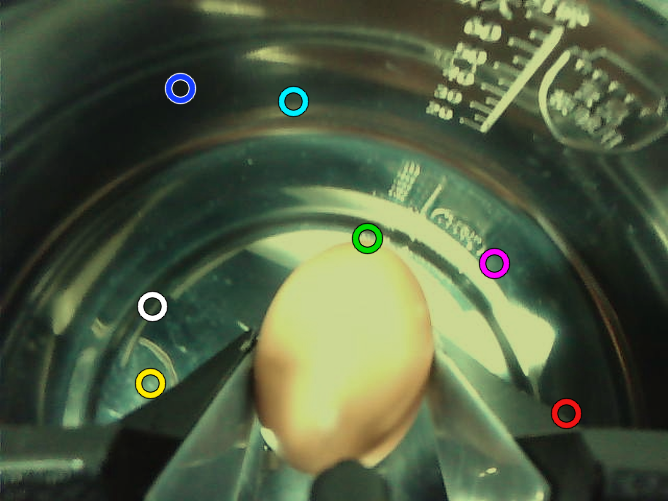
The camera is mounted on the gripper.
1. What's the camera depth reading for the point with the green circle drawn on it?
173 millimetres
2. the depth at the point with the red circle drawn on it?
87 millimetres
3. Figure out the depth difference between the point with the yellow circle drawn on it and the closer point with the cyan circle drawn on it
24 millimetres
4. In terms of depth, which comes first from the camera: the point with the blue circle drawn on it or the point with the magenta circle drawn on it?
The point with the blue circle drawn on it
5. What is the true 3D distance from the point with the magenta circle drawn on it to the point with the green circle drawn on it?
45 millimetres
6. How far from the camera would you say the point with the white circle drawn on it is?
165 millimetres
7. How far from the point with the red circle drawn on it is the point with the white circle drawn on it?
133 millimetres
